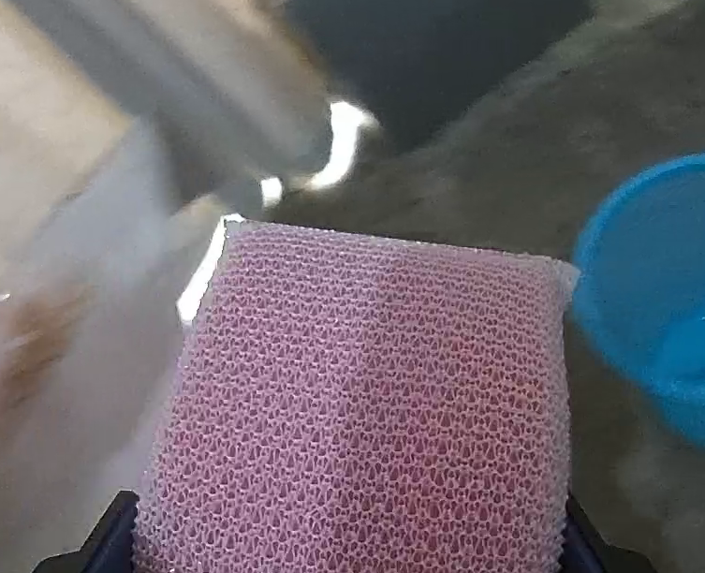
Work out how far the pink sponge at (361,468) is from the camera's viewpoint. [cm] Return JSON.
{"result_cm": 9.6}
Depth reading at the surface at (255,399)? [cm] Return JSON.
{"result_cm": 10.5}
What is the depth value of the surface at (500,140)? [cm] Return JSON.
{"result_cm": 100.4}
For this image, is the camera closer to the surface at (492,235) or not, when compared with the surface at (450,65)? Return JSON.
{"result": true}
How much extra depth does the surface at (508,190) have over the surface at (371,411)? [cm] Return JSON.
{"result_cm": 81.9}
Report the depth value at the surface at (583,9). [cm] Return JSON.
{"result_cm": 105.7}
